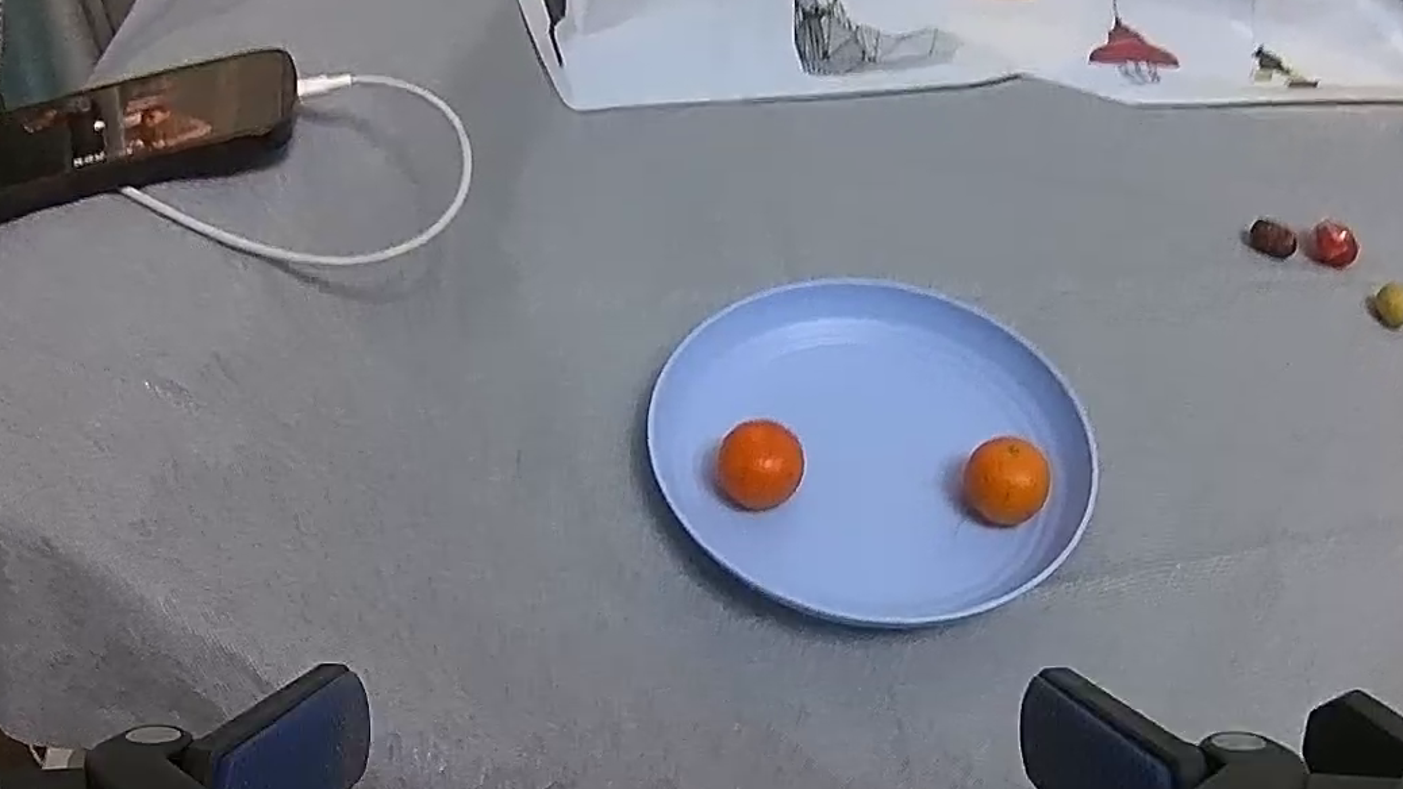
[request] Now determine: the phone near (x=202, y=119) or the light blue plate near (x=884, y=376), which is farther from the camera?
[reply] the light blue plate
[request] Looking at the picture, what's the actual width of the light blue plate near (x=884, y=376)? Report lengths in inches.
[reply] ~7.8in
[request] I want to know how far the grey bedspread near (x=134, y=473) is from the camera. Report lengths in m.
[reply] ~0.265m
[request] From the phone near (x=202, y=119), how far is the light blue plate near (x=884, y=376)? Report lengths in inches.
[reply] ~12.8in
